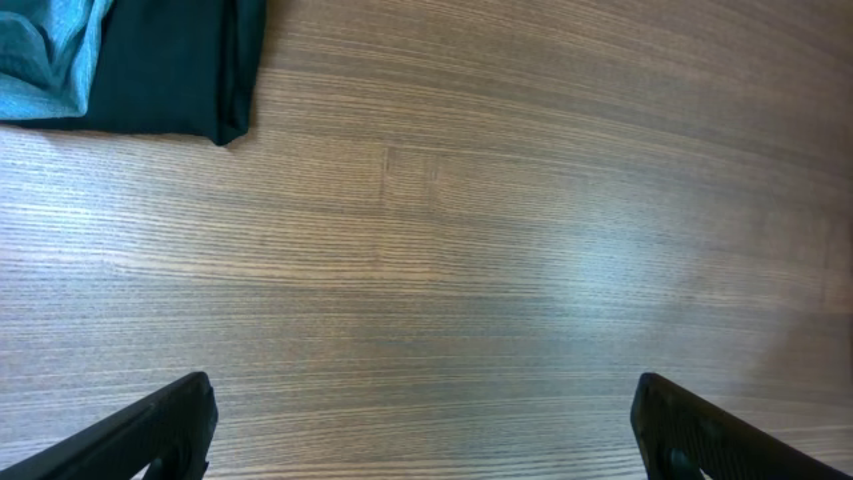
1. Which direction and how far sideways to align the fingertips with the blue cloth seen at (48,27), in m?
Measured sideways from the fingers, the position of the blue cloth seen at (48,27) is 0.194 meters to the left.
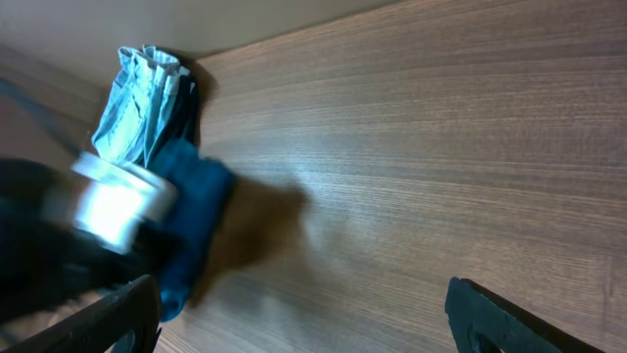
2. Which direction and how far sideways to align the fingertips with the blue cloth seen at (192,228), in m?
Measured sideways from the fingers, the position of the blue cloth seen at (192,228) is 0.155 meters to the left.
